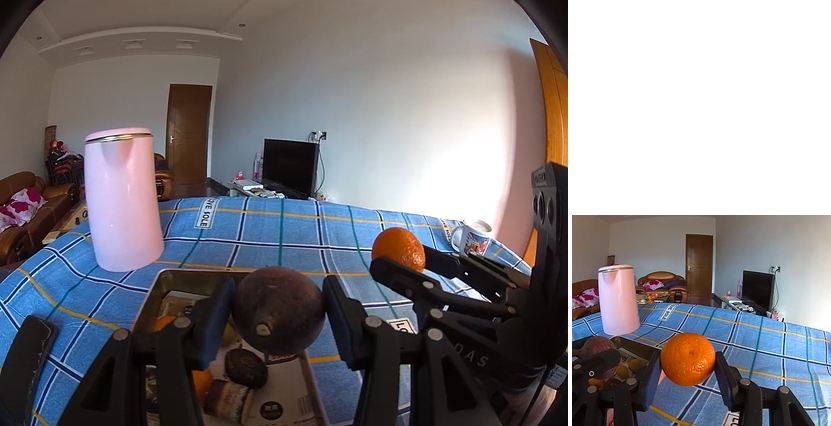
more distant of the blue plaid cloth at [764, 367] / point [762, 267] = point [762, 267]
point [759, 310] to point [780, 360] depth separation = 1.29 m
camera range to point [700, 265] = 4.20 m
depth of point [608, 234] = 3.12 m
3D distance between the blue plaid cloth at [764, 367] and point [611, 343] = 0.30 m
